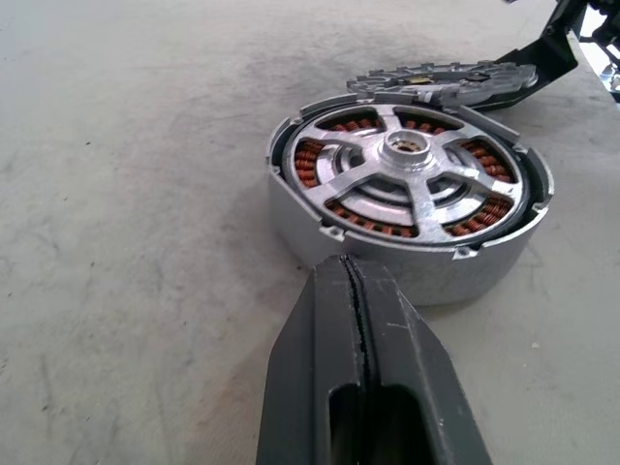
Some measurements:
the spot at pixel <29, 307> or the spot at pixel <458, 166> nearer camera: the spot at pixel <29, 307>
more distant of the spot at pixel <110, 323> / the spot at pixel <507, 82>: the spot at pixel <507, 82>
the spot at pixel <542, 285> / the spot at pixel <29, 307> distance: 147 mm
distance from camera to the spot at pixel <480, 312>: 106 mm
